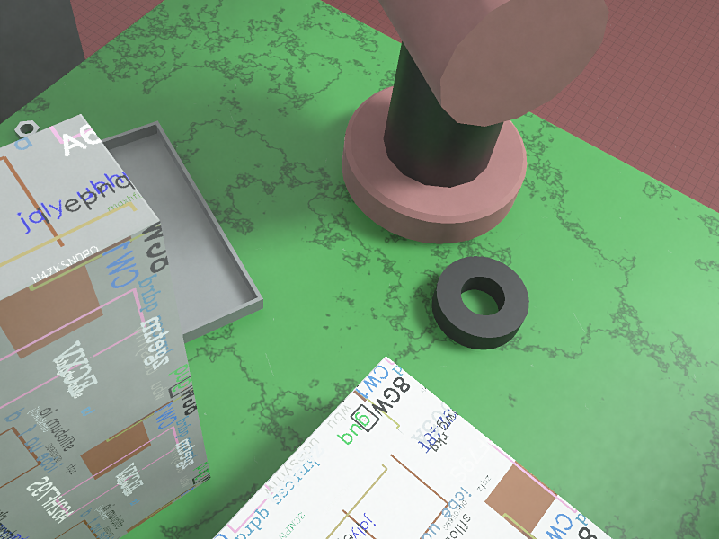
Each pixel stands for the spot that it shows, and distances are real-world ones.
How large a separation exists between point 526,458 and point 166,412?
0.255 m

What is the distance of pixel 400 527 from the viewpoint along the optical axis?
41.9 centimetres

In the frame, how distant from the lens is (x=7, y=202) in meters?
0.249

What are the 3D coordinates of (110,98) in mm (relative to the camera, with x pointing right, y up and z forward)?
(-206, 141, 643)

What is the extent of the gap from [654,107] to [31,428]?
2.045m

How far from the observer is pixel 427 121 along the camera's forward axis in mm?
532

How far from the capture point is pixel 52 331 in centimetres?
26.1

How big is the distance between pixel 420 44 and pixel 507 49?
0.051 metres

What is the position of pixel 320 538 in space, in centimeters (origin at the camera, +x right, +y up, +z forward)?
(-2.1, -14.2, 41.2)

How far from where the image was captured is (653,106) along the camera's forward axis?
2066 millimetres

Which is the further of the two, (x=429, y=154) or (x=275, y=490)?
(x=429, y=154)

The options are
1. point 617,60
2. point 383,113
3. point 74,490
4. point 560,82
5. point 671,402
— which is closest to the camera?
point 74,490

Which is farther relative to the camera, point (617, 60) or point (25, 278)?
point (617, 60)

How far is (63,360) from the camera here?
10.96 inches

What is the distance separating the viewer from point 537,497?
435 millimetres

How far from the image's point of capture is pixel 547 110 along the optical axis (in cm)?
201.7

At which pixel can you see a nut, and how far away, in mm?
(26, 128), 612 mm

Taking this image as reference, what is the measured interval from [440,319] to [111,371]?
0.291 metres
